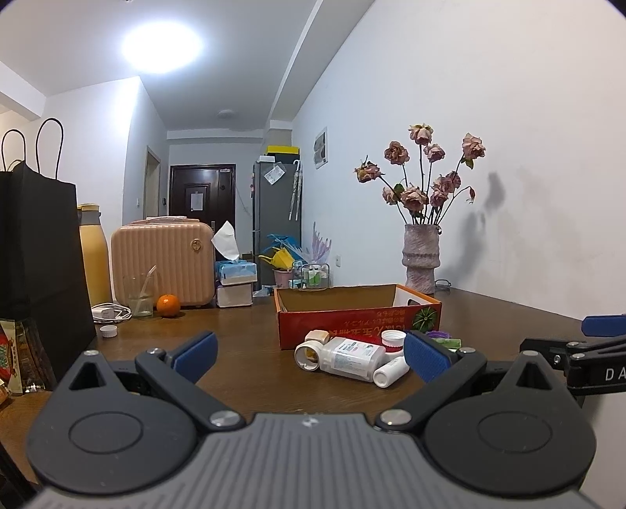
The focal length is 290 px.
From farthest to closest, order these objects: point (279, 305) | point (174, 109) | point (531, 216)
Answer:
point (174, 109) > point (531, 216) > point (279, 305)

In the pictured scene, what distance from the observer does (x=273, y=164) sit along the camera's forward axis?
130.21 inches

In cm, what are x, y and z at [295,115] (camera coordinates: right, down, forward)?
(-23.4, -199.3, 364.0)

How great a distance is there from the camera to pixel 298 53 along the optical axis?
2145 millimetres

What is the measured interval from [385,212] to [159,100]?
10.895 ft

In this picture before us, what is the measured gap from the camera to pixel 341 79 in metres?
2.064

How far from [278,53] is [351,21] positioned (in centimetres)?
96.2

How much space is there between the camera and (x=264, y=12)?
1.666 m

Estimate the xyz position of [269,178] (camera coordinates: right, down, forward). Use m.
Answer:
(-0.502, -0.973, 3.306)

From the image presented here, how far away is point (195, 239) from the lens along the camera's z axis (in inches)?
29.15

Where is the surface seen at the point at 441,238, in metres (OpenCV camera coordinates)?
(0.540, -0.096, 1.135)

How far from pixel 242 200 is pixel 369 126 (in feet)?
11.648

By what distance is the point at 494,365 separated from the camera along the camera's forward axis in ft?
0.278

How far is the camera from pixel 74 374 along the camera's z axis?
2.54 inches

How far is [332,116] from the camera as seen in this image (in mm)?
2330

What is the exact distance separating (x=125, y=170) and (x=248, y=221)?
2669 millimetres

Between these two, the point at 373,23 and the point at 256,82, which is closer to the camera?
the point at 373,23

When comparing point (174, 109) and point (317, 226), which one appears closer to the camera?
point (317, 226)

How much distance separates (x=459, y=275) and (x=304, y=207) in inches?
96.60

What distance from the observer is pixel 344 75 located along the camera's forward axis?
2.002 meters

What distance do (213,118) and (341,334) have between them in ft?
14.534

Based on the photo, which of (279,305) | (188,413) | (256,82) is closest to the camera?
(188,413)

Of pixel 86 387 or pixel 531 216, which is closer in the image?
pixel 86 387
